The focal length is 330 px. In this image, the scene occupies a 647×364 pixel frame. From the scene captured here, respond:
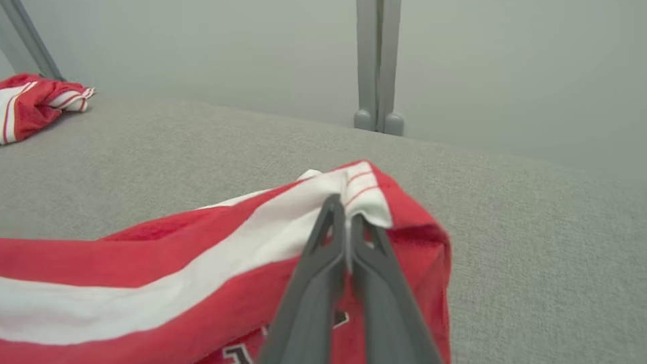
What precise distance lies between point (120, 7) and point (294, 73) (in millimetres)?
468

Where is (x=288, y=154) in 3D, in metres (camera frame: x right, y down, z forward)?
(-0.038, -0.031, 0.379)

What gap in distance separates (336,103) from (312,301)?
699 mm

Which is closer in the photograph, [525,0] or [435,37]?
[525,0]

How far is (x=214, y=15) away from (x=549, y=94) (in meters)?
0.678

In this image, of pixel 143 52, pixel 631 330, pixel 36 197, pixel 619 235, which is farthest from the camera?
pixel 143 52

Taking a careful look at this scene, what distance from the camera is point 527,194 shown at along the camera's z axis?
1.015 feet

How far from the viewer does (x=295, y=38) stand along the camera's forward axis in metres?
0.678

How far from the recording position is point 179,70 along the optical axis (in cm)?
85.2

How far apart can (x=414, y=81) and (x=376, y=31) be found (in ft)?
0.385

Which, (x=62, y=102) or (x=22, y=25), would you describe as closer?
(x=62, y=102)

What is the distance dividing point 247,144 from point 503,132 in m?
0.499

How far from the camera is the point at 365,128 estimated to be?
743mm

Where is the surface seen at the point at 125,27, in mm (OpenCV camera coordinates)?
(-492, -385, 834)

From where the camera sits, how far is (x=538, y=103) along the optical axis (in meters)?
0.570

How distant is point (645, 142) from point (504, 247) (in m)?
0.505

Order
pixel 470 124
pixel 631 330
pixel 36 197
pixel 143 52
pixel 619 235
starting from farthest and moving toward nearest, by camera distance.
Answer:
pixel 143 52
pixel 470 124
pixel 36 197
pixel 619 235
pixel 631 330

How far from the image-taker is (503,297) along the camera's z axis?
23.0cm

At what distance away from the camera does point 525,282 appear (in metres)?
0.237

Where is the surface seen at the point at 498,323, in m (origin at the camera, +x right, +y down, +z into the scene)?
(0.117, 0.094, 0.217)

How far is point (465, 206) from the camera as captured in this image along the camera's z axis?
0.982 feet

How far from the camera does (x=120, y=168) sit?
0.382 meters
